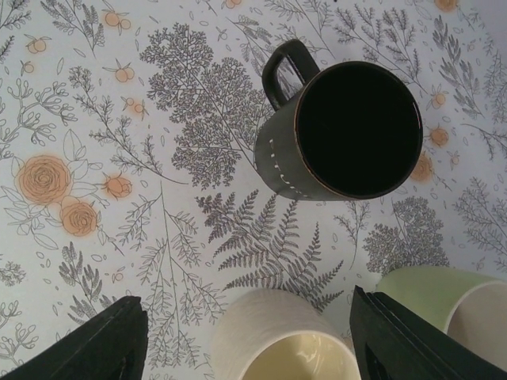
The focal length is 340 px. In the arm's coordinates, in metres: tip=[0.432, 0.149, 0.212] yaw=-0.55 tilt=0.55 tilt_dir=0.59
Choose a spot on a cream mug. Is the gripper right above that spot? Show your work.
Cream mug: pixel (258, 350)
Spot straight below the gripper: (201, 246)
Gap right in the image ≈ 0.029 m
Gap up in the image ≈ -0.057 m
Image right, in the arm's axes = (cos(yaw), sin(yaw)) = (cos(-0.55), sin(-0.55)) = (0.853, -0.523)
Image up, in the arm's axes = (-sin(yaw), cos(yaw)) = (0.523, 0.853)
Move = gap right × image right + gap up × image up = 0.029 × (0.853, -0.523) + (-0.057) × (0.523, 0.853) = (-0.005, -0.064) m
Goal = tip + move = (0.432, 0.149) + (-0.005, -0.064) = (0.427, 0.085) m
Distance to move = √((-0.005)² + (-0.064)²) = 0.064 m
Lined up (within 0.02 m)? 0.064 ≥ 0.02, so no
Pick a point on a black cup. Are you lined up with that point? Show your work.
Black cup: pixel (340, 142)
Spot straight below the gripper: (201, 246)
Gap right in the image ≈ 0.109 m
Gap up in the image ≈ 0.086 m
Image right, in the arm's axes = (cos(yaw), sin(yaw)) = (cos(-0.55), sin(-0.55)) = (0.853, -0.523)
Image up, in the arm's axes = (-sin(yaw), cos(yaw)) = (0.523, 0.853)
Move = gap right × image right + gap up × image up = 0.109 × (0.853, -0.523) + 0.086 × (0.523, 0.853) = (0.138, 0.016) m
Goal = tip + move = (0.432, 0.149) + (0.138, 0.016) = (0.570, 0.165) m
Distance to move = √(0.138² + 0.016²) = 0.139 m
Lined up (within 0.02 m)? 0.139 ≥ 0.02, so no
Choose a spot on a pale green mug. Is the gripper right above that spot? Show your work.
Pale green mug: pixel (473, 305)
Spot straight below the gripper: (201, 246)
Gap right in the image ≈ 0.213 m
Gap up in the image ≈ -0.048 m
Image right, in the arm's axes = (cos(yaw), sin(yaw)) = (cos(-0.55), sin(-0.55)) = (0.853, -0.523)
Image up, in the arm's axes = (-sin(yaw), cos(yaw)) = (0.523, 0.853)
Move = gap right × image right + gap up × image up = 0.213 × (0.853, -0.523) + (-0.048) × (0.523, 0.853) = (0.157, -0.152) m
Goal = tip + move = (0.432, 0.149) + (0.157, -0.152) = (0.589, -0.003) m
Distance to move = √(0.157² + (-0.152)²) = 0.219 m
Lined up (within 0.02 m)? 0.219 ≥ 0.02, so no
